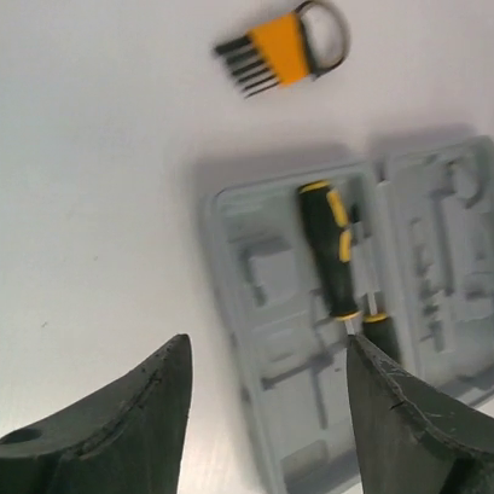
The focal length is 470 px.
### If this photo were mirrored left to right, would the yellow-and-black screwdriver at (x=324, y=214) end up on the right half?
no

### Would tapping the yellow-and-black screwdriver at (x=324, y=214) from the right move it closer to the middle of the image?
yes

